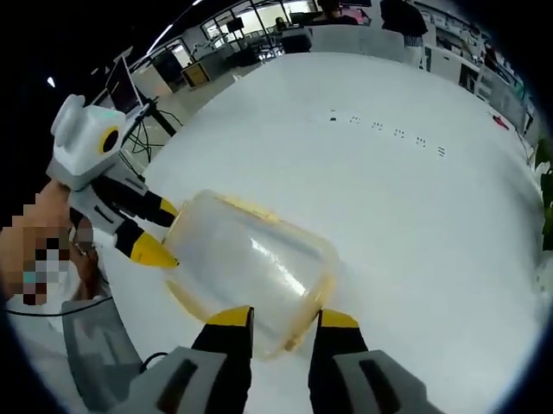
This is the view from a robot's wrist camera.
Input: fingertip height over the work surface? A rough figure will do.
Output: 7 cm
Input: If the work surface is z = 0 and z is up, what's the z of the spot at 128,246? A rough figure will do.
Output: 13 cm
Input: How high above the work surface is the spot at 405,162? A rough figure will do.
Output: 0 cm
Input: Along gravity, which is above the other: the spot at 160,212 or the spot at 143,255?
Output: The spot at 143,255
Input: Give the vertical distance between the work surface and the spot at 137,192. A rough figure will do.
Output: 12 cm
